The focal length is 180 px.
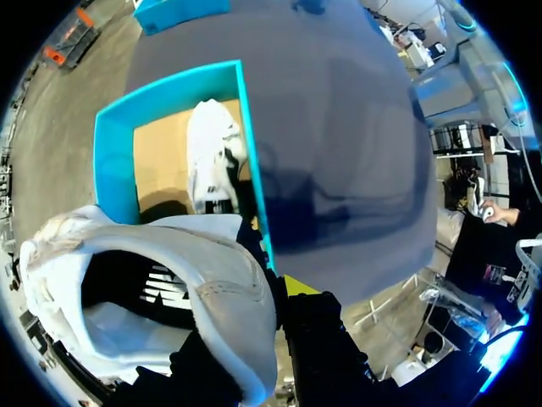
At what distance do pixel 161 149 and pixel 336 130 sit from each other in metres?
0.414

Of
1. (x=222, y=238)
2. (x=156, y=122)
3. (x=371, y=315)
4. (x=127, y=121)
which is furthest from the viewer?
(x=371, y=315)

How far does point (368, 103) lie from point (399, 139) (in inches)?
5.59

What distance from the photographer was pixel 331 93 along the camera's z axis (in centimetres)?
37.1

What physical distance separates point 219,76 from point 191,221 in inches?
10.70

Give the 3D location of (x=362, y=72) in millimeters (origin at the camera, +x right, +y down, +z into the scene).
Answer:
(279, -408, 371)

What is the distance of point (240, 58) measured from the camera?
33.7cm

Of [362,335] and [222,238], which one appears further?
[362,335]

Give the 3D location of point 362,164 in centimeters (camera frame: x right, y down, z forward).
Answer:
(23.3, -11.0, 39.9)

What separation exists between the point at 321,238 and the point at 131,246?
15.45 inches

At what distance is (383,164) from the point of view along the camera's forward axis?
40.6 centimetres

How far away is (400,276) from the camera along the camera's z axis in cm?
46.2

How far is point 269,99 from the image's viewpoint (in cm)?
35.9

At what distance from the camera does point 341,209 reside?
405 millimetres

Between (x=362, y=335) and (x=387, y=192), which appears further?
(x=362, y=335)

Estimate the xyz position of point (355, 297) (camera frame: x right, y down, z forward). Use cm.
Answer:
(25.7, 26.8, 44.5)

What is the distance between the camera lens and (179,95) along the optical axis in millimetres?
265

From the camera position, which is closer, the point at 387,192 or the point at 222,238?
the point at 222,238

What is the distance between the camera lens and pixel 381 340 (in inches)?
60.33

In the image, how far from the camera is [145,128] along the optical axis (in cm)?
32.6

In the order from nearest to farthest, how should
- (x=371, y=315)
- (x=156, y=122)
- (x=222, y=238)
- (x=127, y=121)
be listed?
1. (x=222, y=238)
2. (x=127, y=121)
3. (x=156, y=122)
4. (x=371, y=315)

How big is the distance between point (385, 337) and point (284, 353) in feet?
4.760

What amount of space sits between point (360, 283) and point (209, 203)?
0.458m
